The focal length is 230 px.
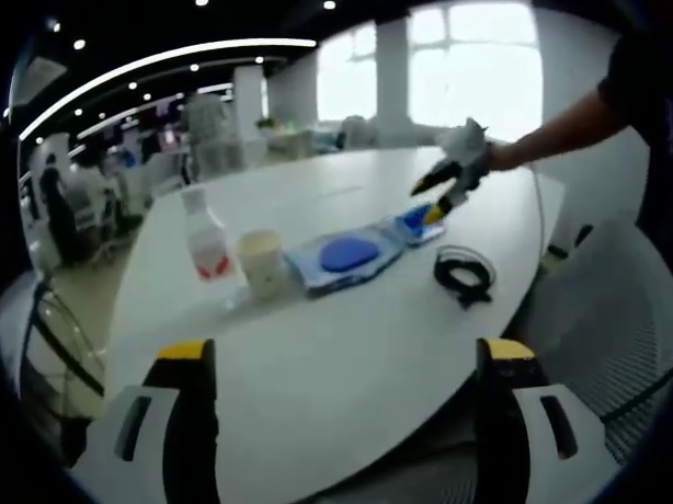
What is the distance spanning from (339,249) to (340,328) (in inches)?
6.44

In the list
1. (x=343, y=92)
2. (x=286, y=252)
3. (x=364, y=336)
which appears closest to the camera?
(x=364, y=336)

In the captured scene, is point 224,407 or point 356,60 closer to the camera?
point 224,407

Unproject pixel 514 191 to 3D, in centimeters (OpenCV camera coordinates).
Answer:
(79.0, -26.5, 78.5)

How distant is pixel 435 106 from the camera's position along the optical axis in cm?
228.6

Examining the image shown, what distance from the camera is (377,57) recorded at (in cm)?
249.2

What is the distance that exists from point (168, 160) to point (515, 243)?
9.423 feet

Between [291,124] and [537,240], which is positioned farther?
[291,124]

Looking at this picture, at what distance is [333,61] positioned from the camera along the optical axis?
10.900ft

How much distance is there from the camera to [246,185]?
0.825 m

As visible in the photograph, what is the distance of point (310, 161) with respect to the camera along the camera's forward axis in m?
1.139

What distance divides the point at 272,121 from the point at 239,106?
211.7cm

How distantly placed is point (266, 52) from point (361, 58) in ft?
8.721

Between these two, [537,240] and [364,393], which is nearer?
[364,393]

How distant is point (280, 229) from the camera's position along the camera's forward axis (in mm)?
512

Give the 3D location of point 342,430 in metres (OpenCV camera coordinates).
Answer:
(0.004, 0.168, 0.172)

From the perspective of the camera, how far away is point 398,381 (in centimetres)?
21.5

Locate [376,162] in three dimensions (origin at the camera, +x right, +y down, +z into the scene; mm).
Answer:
(197, -441, 1081)

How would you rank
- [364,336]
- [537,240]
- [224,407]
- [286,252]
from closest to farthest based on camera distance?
1. [224,407]
2. [364,336]
3. [286,252]
4. [537,240]

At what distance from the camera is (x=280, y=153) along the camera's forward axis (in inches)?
130.88

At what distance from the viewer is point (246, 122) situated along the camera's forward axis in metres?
4.537

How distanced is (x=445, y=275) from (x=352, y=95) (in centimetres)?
411.2

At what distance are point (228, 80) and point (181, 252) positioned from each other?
6.234 meters
